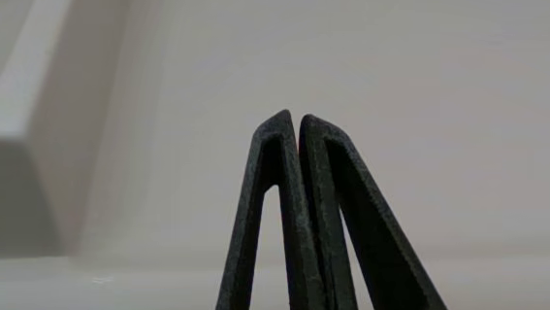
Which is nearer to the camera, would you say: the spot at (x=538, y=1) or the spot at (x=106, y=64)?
Pretty sure it's the spot at (x=106, y=64).

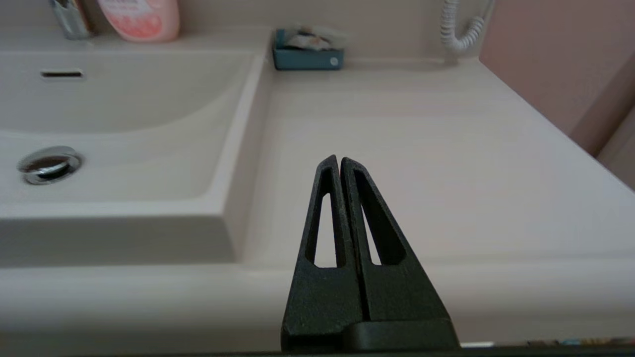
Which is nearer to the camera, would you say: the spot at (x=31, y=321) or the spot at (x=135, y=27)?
Pretty sure it's the spot at (x=31, y=321).

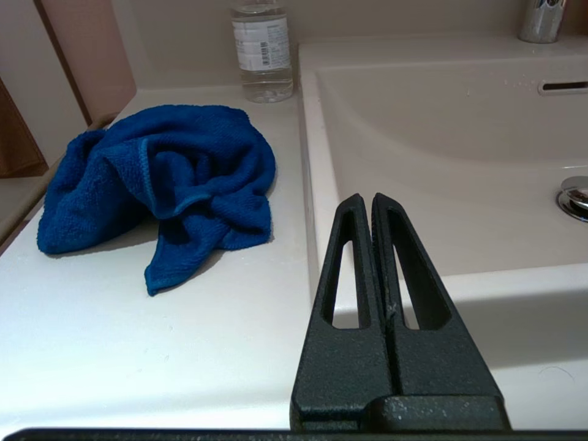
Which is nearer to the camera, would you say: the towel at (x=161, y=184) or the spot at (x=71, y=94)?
Pretty sure it's the towel at (x=161, y=184).

